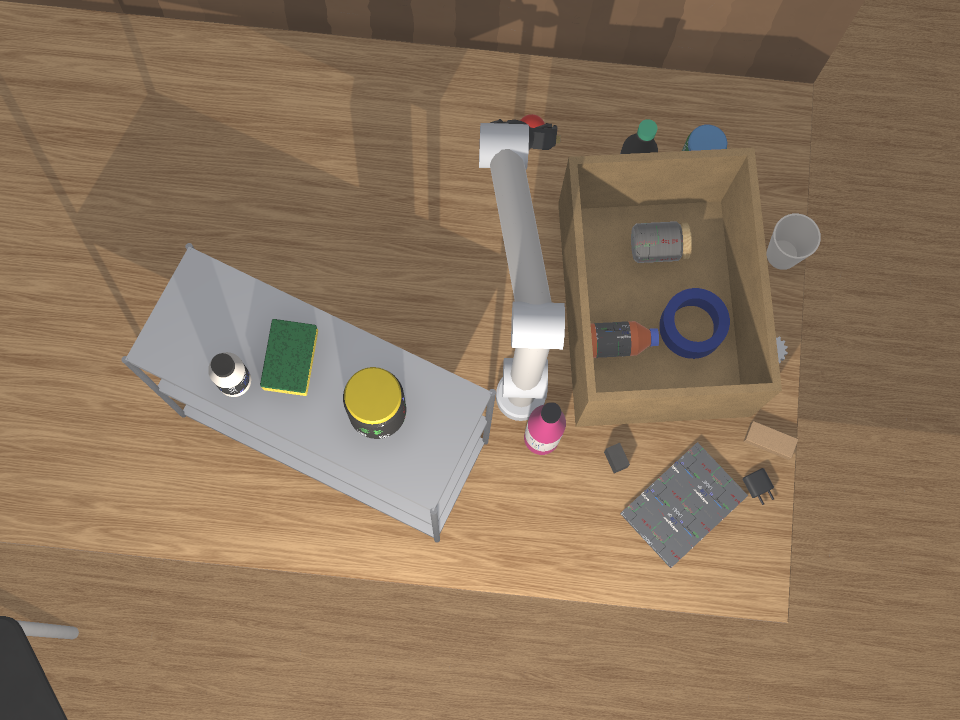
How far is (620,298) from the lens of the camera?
91.23 inches

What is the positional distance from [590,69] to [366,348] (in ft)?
2.72

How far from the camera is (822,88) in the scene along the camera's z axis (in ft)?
10.92

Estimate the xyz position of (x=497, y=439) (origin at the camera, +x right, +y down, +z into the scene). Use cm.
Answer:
(3.0, 13.4, 226.0)

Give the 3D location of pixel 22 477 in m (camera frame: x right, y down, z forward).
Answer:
(-0.763, 0.196, 2.230)

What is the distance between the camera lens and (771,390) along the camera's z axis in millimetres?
2063

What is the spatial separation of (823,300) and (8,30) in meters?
1.91

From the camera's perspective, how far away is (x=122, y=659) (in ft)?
9.79

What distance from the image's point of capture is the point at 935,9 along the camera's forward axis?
338.3cm

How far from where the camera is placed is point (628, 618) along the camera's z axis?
3.03 metres

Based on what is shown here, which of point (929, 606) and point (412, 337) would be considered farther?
point (929, 606)

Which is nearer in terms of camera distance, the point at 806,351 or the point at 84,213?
the point at 84,213

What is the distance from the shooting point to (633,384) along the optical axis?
7.491ft

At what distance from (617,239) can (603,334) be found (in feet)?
0.65

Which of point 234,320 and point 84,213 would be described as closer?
point 234,320

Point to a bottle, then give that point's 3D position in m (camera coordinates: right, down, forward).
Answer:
(621, 339), at (0.237, -0.034, 2.241)

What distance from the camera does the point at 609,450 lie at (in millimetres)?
2221

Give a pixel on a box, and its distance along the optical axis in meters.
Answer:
[771,440], 2.246 meters

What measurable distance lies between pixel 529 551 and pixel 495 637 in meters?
0.85
